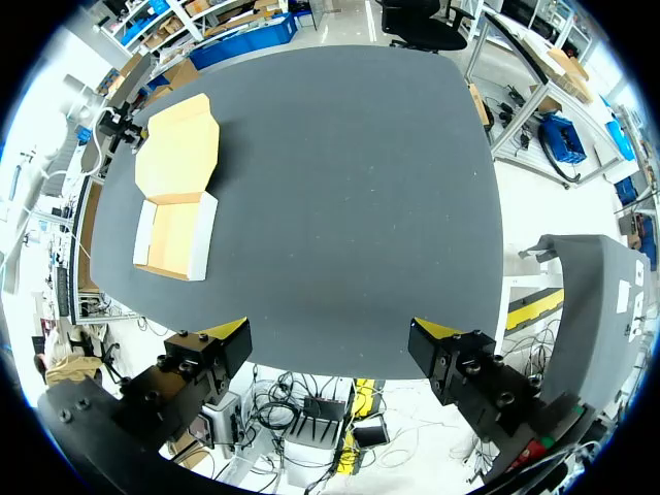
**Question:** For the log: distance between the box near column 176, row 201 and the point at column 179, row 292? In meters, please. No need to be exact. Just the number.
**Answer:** 0.18

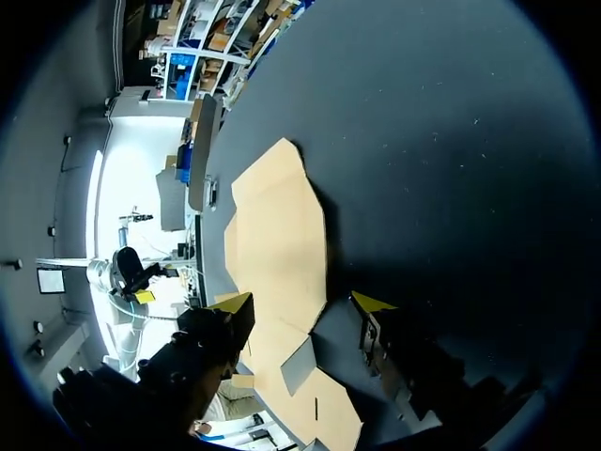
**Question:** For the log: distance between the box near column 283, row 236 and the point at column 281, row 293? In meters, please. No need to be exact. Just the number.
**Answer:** 0.06

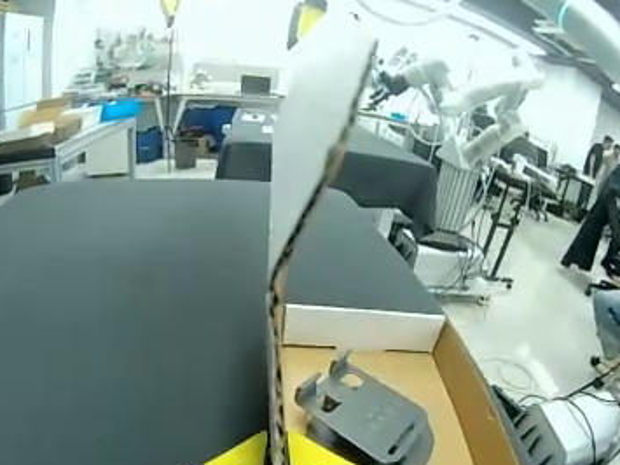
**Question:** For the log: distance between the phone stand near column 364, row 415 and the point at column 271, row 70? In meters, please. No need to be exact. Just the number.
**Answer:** 4.55

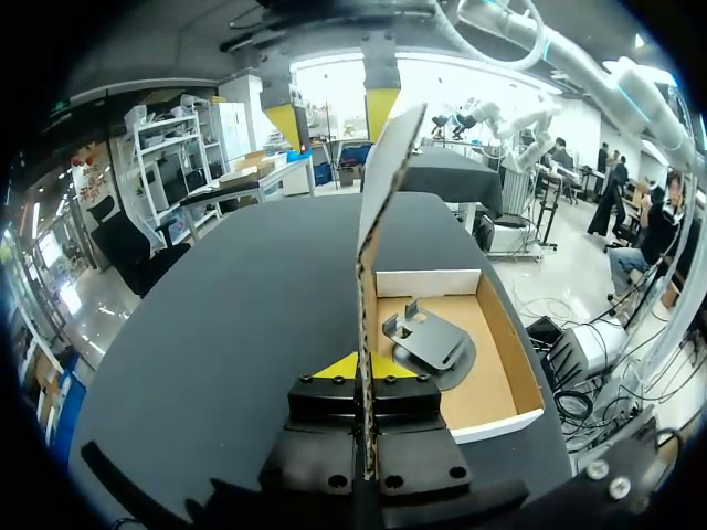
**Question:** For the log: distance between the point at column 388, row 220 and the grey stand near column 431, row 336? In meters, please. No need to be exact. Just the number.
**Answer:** 0.35

